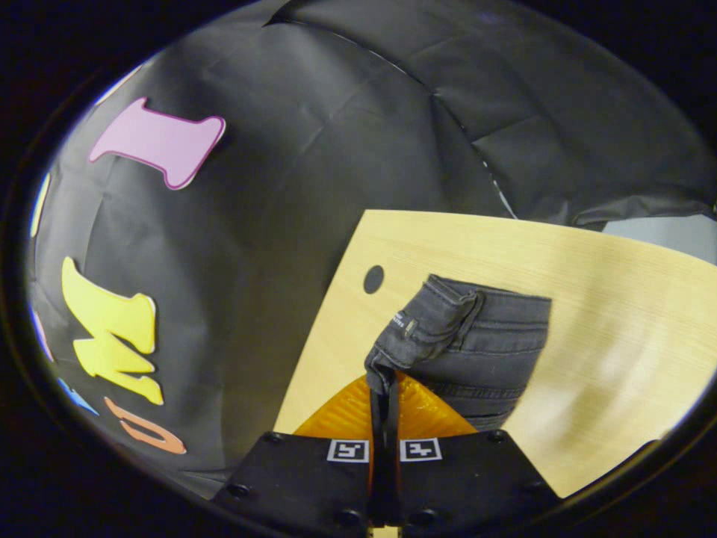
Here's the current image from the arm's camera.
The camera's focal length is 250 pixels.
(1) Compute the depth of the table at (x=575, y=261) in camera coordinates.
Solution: 155 millimetres
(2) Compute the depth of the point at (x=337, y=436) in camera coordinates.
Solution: 72 millimetres
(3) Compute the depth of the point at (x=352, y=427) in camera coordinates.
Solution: 79 millimetres
